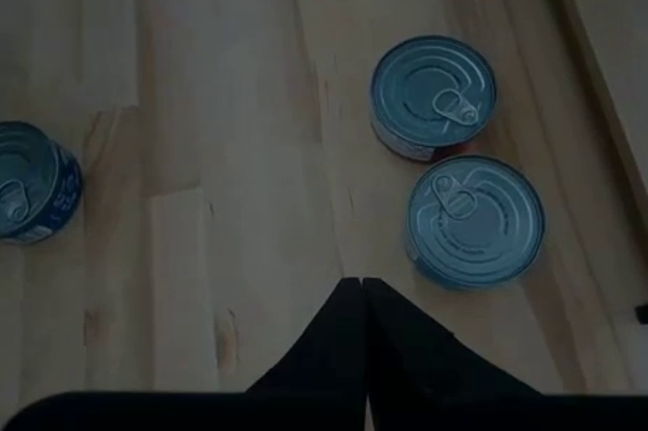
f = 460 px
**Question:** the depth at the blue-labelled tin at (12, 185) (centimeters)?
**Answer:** 32 centimeters

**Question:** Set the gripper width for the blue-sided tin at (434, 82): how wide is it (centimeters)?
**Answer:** 9 centimeters

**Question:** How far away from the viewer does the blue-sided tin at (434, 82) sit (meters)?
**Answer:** 0.32 meters

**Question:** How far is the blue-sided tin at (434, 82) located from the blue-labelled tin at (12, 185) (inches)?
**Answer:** 12 inches

